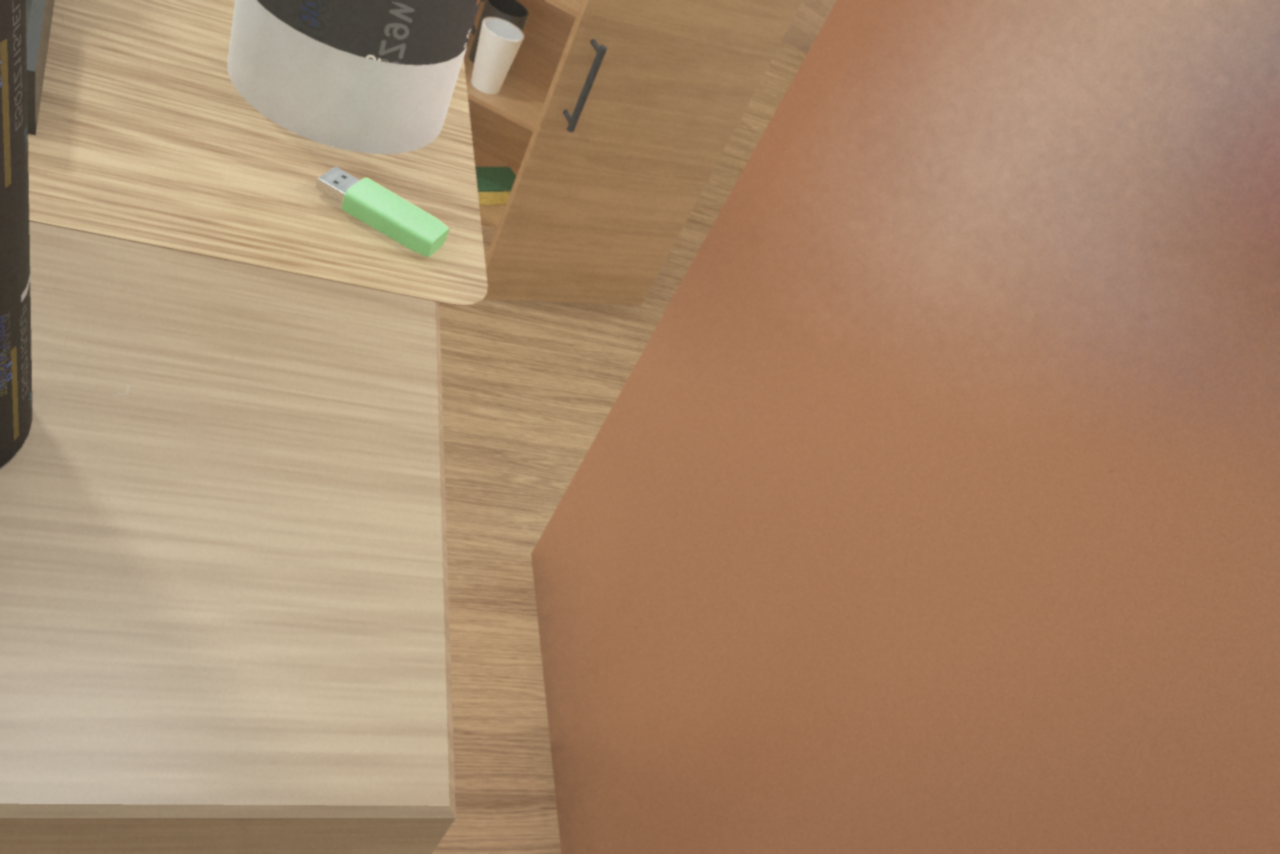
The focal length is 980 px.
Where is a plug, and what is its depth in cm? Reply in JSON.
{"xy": [385, 211], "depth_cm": 35.3}
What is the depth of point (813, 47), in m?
0.820
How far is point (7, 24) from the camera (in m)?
0.167
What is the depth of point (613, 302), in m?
1.748
